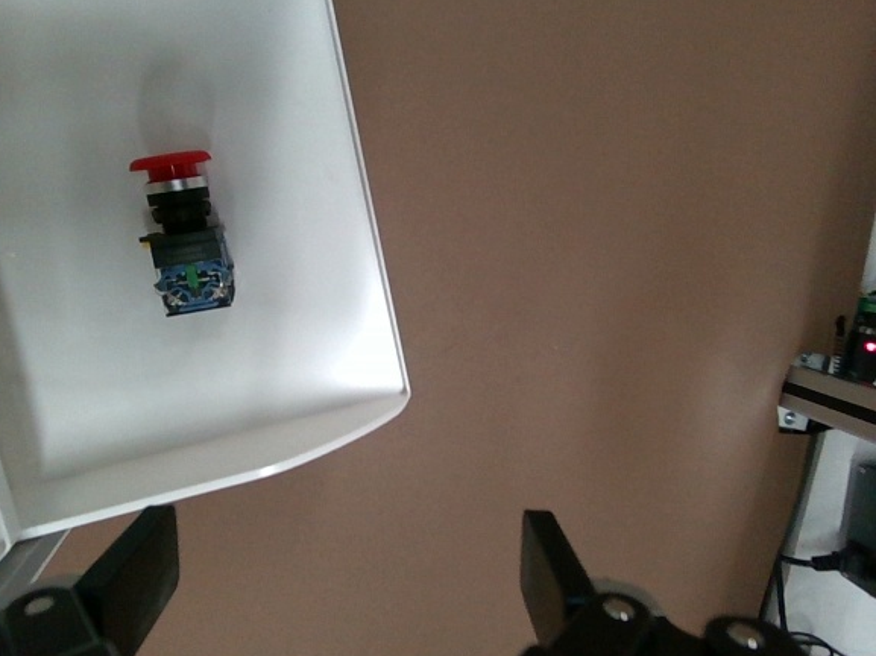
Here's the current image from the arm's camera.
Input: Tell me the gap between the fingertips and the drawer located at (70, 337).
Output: 22.5 cm, roughly.
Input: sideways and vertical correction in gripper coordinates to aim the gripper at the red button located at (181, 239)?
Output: The gripper should go 9.8 cm to the left and 8.0 cm up.
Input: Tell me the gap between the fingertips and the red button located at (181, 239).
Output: 19.6 cm, roughly.
